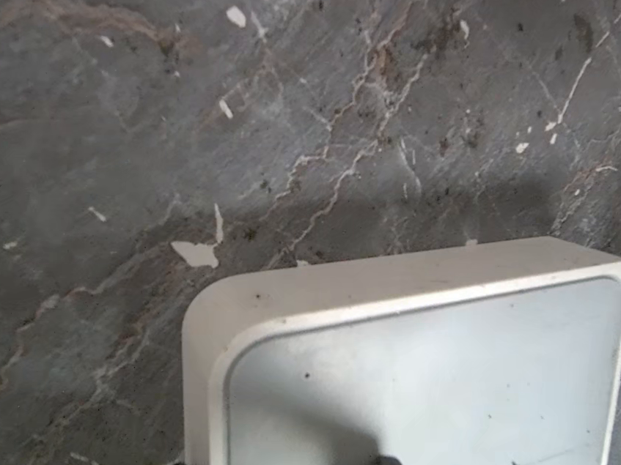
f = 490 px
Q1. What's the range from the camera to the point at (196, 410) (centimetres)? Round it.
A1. 9

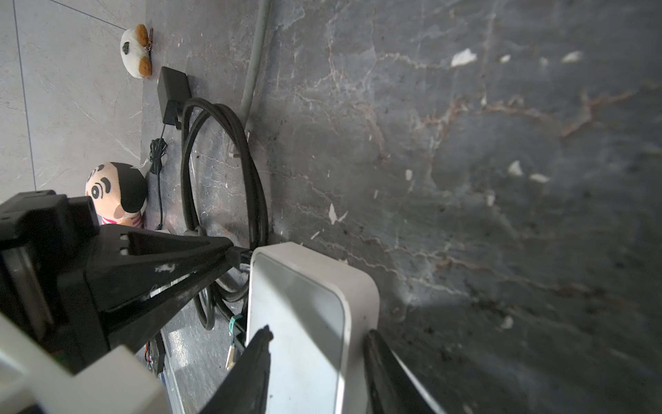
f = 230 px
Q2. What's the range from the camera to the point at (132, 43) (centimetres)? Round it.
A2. 41

